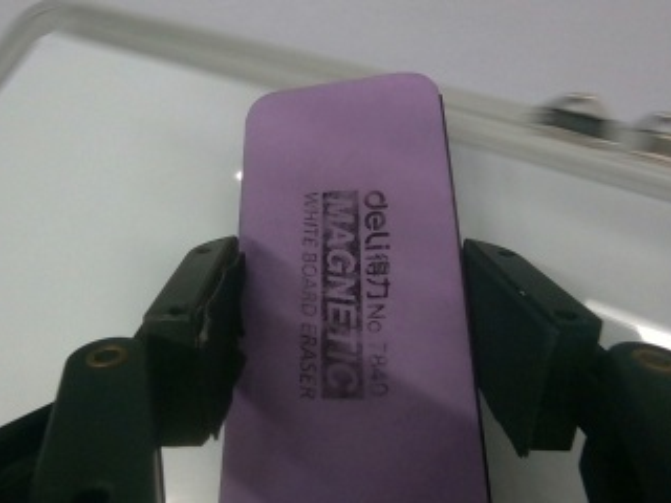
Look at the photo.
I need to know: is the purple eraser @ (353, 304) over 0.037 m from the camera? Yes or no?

yes

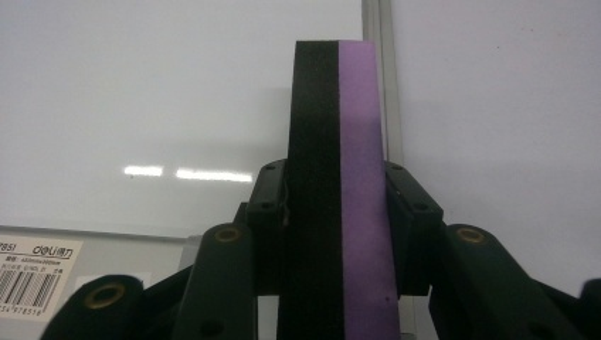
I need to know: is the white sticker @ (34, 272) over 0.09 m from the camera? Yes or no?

yes

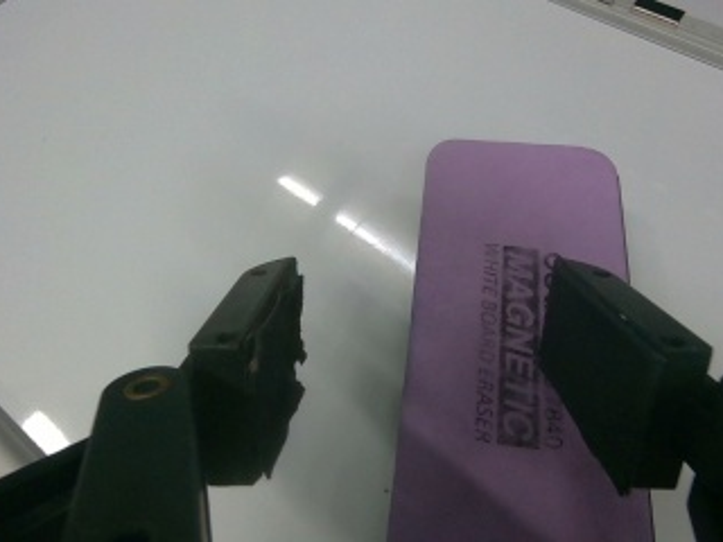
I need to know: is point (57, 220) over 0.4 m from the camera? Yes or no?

no

